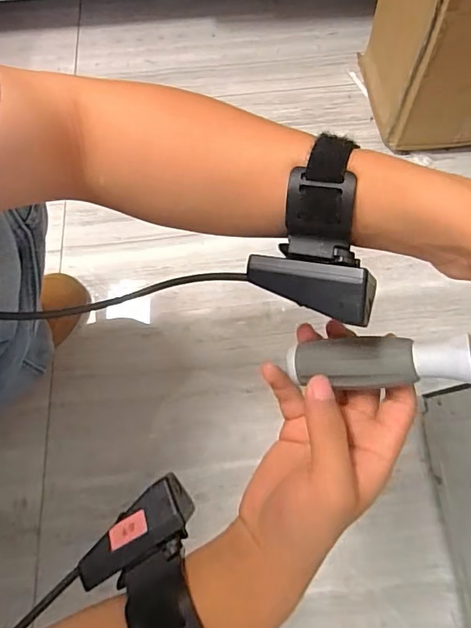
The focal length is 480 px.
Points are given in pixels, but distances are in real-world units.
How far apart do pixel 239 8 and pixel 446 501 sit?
82.5 cm

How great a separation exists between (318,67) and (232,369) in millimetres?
531

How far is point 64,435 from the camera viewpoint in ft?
2.13

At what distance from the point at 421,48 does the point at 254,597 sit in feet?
1.83

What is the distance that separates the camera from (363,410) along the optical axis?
34.1 cm

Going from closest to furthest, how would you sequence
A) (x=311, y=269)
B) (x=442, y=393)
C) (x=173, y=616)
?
(x=311, y=269) < (x=173, y=616) < (x=442, y=393)

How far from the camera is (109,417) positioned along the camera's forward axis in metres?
0.65

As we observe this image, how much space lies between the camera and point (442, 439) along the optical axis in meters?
0.60

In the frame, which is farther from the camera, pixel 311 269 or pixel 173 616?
pixel 173 616

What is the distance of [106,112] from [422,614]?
1.982 feet

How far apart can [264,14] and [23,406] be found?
0.75m

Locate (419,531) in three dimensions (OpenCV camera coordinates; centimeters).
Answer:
(20.5, 21.9, 62.3)

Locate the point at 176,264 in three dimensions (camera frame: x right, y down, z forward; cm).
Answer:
(-8.4, -8.3, 69.2)

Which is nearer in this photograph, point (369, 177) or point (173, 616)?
point (369, 177)

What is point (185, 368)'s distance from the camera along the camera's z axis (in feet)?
2.18

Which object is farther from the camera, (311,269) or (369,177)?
(311,269)

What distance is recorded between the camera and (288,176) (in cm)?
24.4

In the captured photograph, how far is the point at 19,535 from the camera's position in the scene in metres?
0.63

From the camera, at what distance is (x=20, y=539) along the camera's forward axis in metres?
0.63

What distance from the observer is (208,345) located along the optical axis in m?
0.67

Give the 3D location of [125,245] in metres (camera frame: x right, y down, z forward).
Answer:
(-0.161, -0.112, 0.700)

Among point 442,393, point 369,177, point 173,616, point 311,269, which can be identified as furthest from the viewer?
point 442,393

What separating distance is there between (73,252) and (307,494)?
1.743 ft
